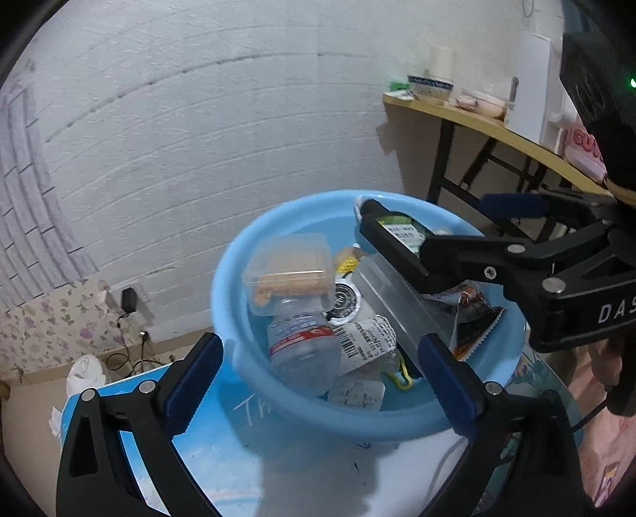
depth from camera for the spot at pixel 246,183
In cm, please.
54.6 cm
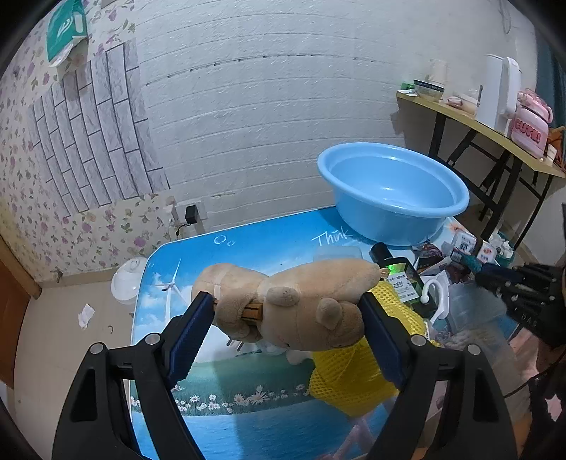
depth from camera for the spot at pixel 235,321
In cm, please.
10.4 cm
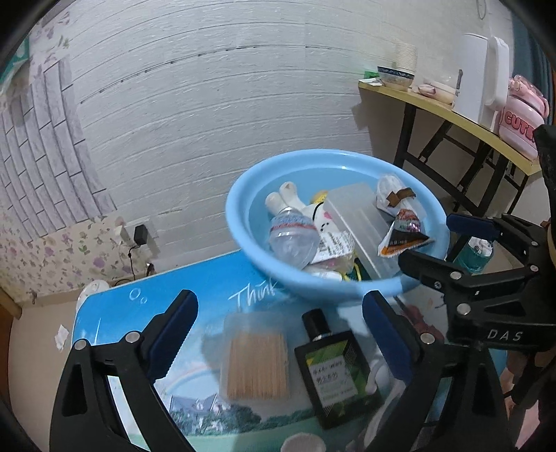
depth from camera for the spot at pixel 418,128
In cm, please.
58.2 cm
